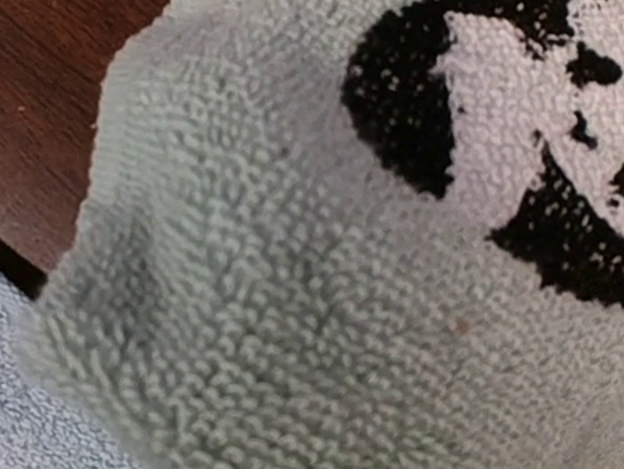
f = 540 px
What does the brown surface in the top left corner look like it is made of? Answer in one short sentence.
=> It looks like dark reddish-brown wood.
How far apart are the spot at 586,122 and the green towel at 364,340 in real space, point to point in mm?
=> About 43 millimeters.
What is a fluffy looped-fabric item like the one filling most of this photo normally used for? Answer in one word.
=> Drying
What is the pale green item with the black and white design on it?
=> A terry cloth towel
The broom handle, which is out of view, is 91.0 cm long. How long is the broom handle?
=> The broom handle is 91.0 cm long.
